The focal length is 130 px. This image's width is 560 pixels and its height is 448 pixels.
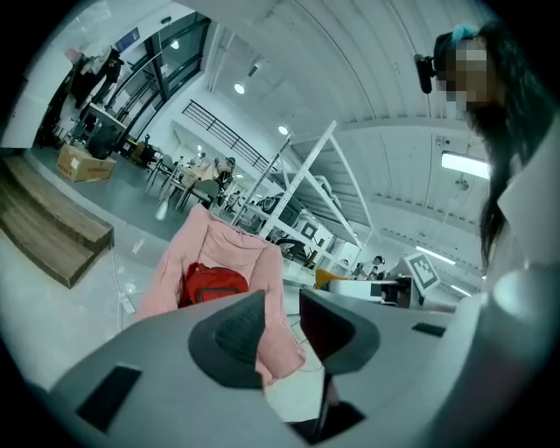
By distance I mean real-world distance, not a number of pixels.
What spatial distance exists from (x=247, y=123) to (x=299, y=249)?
5612mm

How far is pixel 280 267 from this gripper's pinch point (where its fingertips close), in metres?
0.72

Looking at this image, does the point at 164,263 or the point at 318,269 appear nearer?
the point at 164,263

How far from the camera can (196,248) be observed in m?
0.57

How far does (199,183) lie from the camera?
200.3cm

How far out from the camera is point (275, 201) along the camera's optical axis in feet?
3.39

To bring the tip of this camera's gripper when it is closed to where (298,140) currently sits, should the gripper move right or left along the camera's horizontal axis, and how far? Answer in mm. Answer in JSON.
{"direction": "right", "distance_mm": 184}

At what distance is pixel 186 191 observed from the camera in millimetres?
1951

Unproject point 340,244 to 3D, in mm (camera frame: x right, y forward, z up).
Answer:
(1155, 2355, -390)

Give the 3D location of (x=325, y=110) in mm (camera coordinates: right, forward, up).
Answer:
(660, 1491, 1620)

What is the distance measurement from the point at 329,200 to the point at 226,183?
271.6cm

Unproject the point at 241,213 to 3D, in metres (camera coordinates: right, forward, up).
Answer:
(-0.369, 1.268, 0.099)

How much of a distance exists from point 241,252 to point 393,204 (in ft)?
9.89

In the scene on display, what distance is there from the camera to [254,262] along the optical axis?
77.0cm

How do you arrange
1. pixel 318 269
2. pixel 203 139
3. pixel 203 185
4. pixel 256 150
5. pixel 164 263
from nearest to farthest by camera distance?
pixel 164 263 → pixel 318 269 → pixel 203 185 → pixel 203 139 → pixel 256 150

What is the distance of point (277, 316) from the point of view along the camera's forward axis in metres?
0.57

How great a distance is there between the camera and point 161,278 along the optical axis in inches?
13.66

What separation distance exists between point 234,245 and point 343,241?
7.197 feet

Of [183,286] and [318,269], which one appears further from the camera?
[318,269]

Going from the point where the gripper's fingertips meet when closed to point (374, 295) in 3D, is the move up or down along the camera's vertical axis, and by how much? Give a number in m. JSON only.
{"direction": "down", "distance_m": 0.047}

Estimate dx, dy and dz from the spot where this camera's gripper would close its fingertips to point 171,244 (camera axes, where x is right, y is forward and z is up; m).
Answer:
(-0.441, 0.334, -0.030)

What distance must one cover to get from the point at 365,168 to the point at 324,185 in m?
1.54

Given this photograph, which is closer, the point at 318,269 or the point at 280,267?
the point at 280,267

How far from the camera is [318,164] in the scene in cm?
136.0

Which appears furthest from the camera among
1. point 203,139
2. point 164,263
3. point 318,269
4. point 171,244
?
point 203,139

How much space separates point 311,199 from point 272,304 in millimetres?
1096

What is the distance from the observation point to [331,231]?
2.17 m
